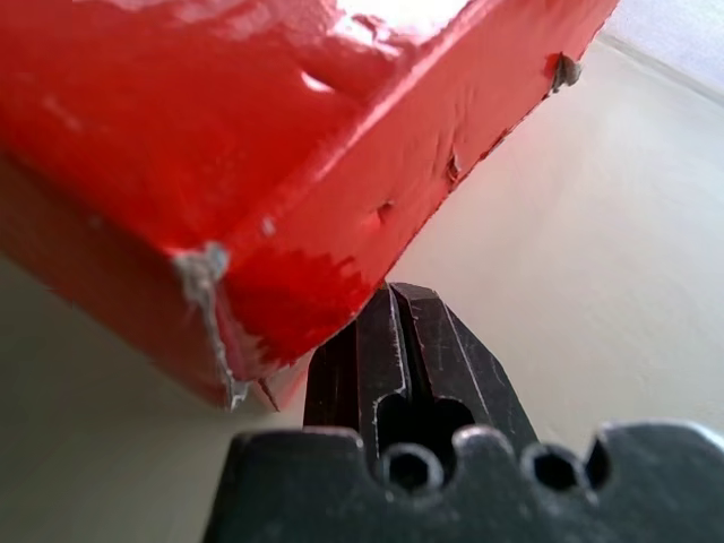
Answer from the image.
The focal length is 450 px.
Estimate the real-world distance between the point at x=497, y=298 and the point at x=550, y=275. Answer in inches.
0.8 inches.

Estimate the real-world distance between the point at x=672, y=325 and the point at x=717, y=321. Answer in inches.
0.6 inches.

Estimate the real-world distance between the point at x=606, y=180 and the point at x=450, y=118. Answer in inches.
4.7 inches.

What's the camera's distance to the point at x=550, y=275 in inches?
5.5 inches.

